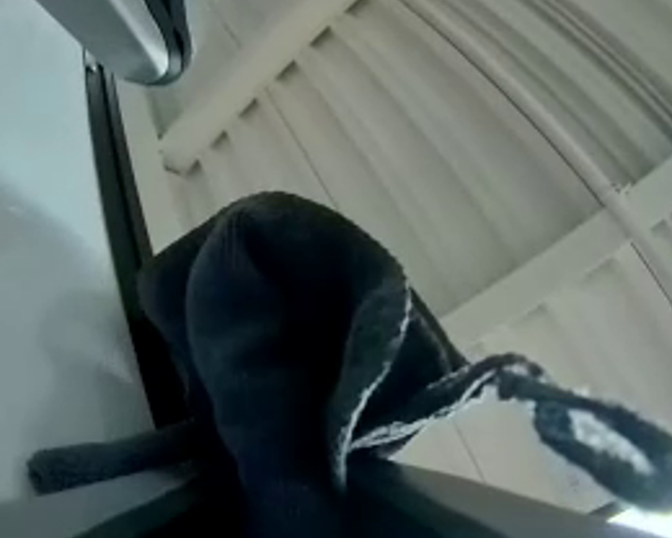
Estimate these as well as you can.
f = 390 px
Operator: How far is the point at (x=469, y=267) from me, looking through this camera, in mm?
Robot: Roughly 1213mm.
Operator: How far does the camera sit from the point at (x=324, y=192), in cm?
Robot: Its depth is about 152.4cm.
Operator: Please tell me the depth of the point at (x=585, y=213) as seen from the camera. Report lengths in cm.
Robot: Depth: 106.2cm.
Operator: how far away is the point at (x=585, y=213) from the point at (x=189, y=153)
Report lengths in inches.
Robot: Around 69.1in, point to point.
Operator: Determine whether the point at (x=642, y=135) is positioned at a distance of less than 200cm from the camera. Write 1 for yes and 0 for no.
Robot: 1
